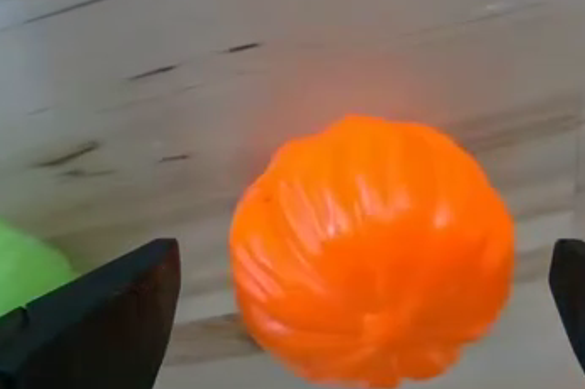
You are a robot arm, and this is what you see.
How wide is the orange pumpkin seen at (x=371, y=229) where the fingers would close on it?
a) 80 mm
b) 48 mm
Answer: b)
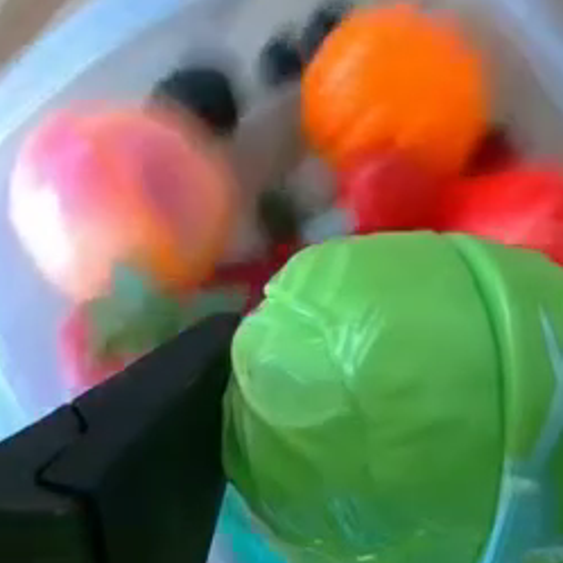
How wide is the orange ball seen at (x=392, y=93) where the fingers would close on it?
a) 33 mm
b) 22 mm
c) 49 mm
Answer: c)
